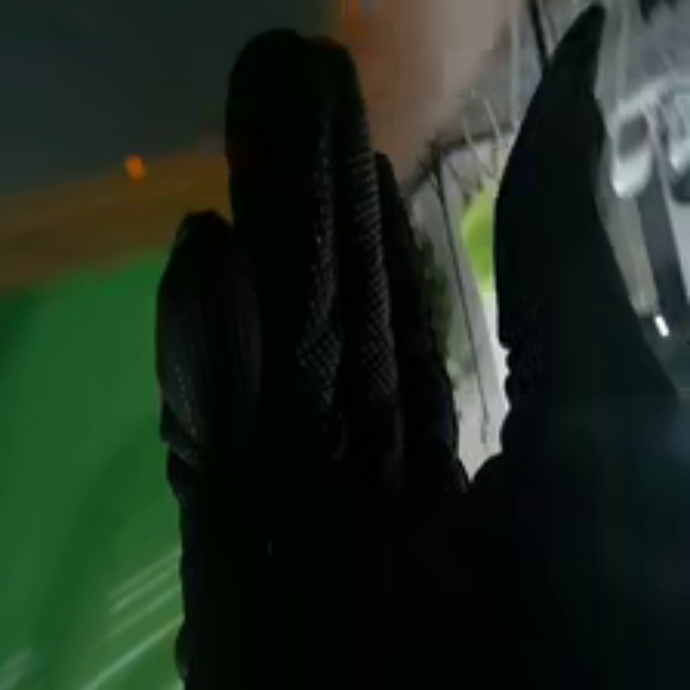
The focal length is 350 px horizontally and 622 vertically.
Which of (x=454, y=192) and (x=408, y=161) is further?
(x=454, y=192)

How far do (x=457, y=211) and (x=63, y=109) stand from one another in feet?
9.459

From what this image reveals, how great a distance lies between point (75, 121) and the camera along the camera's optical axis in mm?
243

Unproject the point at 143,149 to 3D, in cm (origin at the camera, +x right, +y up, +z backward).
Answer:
(-17.1, 9.0, -28.7)

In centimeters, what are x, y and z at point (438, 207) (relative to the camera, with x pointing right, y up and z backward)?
(75.1, 63.0, -288.9)

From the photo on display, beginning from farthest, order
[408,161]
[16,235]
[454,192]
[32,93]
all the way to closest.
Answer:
[454,192]
[408,161]
[16,235]
[32,93]

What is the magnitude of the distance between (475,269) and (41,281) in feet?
9.459

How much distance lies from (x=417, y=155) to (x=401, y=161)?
0.029m

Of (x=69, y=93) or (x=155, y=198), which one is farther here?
(x=155, y=198)

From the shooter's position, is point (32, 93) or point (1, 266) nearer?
point (32, 93)

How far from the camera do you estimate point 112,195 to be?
309 mm

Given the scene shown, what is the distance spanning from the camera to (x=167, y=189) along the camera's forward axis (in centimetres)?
33.5

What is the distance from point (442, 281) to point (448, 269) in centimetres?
8.9

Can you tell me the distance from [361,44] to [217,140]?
14.2 cm

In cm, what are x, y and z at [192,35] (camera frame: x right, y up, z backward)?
(-10.6, 11.8, -23.6)

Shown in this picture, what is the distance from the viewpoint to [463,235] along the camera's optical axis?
287.3 cm

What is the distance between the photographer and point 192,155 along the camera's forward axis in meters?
0.319

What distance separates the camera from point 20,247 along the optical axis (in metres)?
0.304

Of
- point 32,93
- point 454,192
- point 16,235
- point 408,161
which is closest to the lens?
point 32,93

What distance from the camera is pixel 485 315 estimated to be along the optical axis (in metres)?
2.855

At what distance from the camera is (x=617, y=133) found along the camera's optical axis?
2654 millimetres

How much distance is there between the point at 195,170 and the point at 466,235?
2797 millimetres

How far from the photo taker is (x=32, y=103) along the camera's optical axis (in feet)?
0.727
